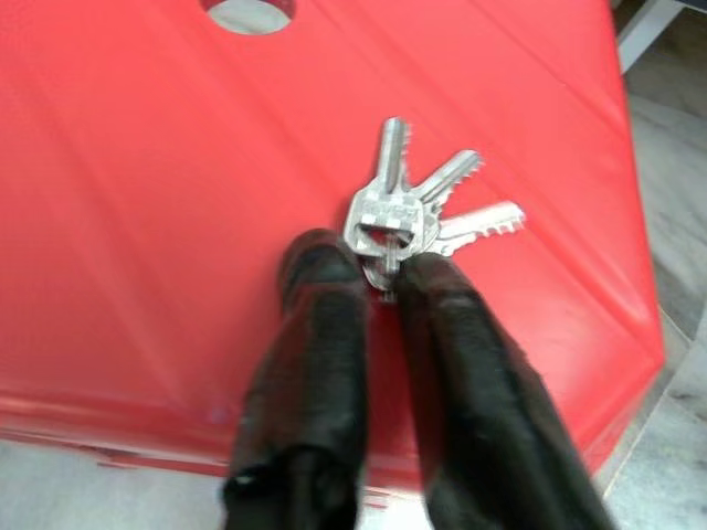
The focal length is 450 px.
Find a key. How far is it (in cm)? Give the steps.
Pixel: (497, 220)
Endpoints: (432, 243), (520, 209)
Size in the image = √((520 - 432)² + (243 - 209)²) = 94 px
Physical size ≈ 2.6 cm
Depth = focal length · physical size / size in the image = 450 · 2.6 / 94 = 12.4 cm
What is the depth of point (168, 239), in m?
0.100
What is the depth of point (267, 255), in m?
0.109
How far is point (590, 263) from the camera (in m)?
0.117
